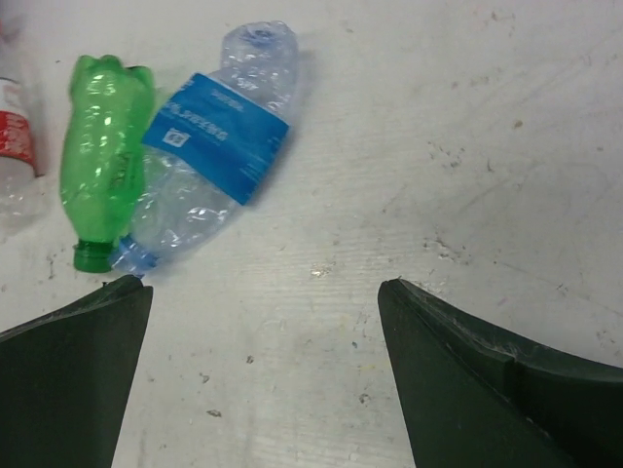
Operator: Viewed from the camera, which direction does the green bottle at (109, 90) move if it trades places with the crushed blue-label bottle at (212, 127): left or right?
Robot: Right
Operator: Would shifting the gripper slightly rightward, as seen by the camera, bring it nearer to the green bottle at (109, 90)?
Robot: No
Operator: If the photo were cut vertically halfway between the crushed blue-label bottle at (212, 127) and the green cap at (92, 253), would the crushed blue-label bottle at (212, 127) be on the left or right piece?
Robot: Right
